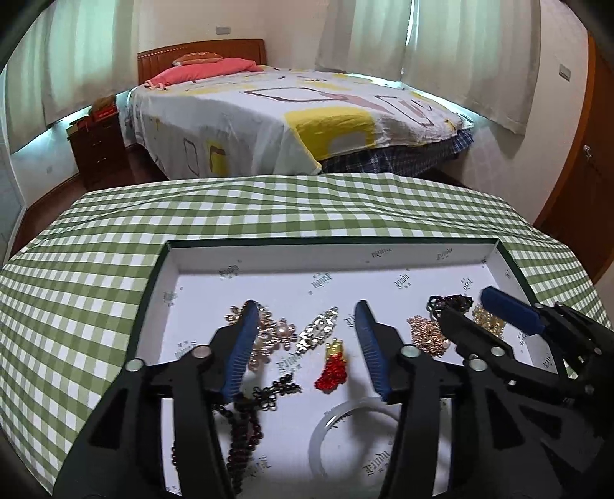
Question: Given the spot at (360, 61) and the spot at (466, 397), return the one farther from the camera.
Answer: The spot at (360, 61).

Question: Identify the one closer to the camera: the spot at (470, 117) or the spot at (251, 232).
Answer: The spot at (251, 232).

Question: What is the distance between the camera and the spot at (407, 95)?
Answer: Approx. 98.1 centimetres.

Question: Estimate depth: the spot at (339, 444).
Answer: Approx. 10.4 centimetres.

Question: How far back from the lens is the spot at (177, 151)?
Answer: Approx. 67.6 centimetres.

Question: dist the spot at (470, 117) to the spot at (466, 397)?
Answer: Approx. 167.5 centimetres.

